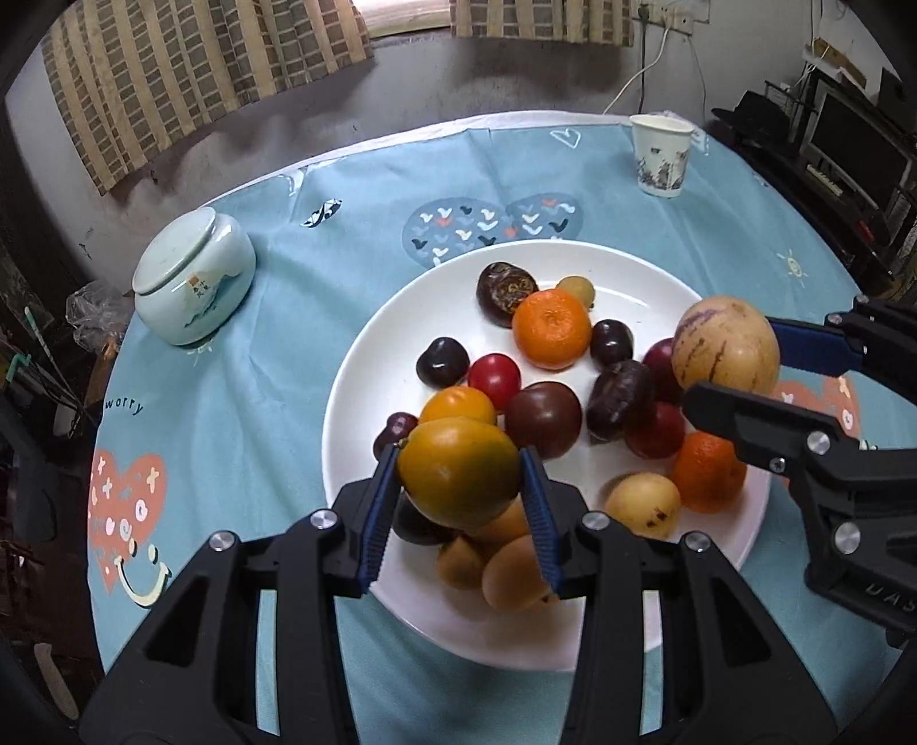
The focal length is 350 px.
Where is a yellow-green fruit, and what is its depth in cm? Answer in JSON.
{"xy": [459, 470], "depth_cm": 10.1}
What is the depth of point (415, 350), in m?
0.221
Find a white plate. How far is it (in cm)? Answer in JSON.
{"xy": [366, 367], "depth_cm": 20.4}
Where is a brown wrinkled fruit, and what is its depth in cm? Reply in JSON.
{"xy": [506, 293], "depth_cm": 21.7}
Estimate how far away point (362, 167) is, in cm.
37.8
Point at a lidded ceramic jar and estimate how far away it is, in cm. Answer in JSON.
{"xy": [192, 275], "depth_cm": 22.2}
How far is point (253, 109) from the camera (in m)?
0.618
